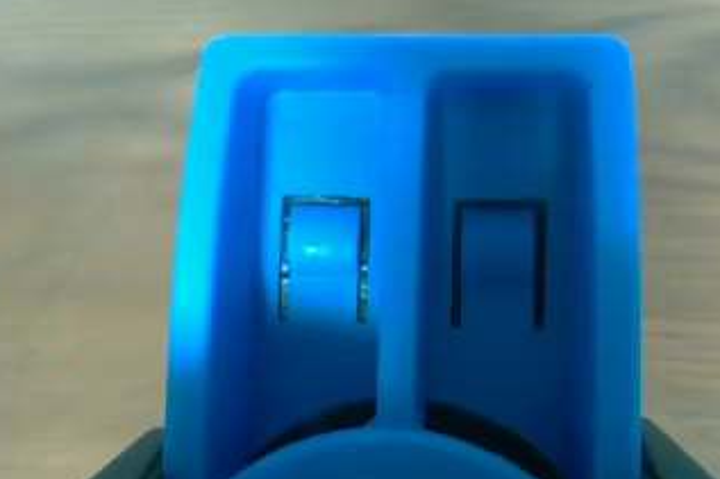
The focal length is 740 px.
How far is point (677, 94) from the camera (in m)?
0.332
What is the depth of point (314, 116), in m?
0.091
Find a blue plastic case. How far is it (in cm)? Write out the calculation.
Position in the image: (407, 271)
Edges: (173, 325), (639, 325)
Size in the image = 639 - 173 = 466 px
Actual size: about 5.0 cm
Distance from the camera = focal length * actual size / size in the image = 740 * 5.0 / 466 = 7.9 cm
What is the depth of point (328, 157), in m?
0.090
